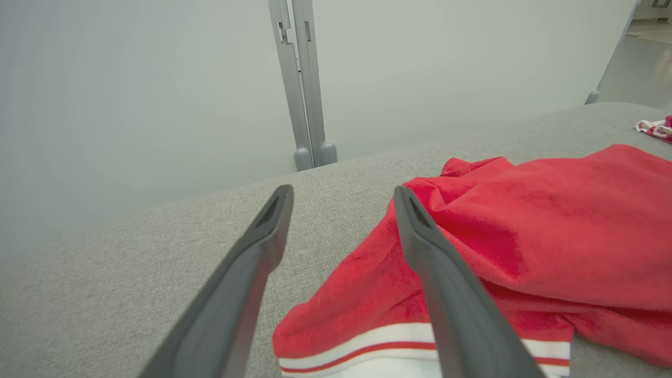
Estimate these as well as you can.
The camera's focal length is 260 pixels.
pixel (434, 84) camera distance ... 61.0 cm.
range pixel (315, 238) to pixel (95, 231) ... 23.6 cm.
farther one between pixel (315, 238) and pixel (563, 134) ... Pixel (563, 134).
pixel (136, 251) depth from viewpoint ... 22.9 cm.
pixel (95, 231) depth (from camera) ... 25.9 cm.
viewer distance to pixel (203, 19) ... 39.8 cm.
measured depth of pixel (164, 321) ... 17.2 cm.
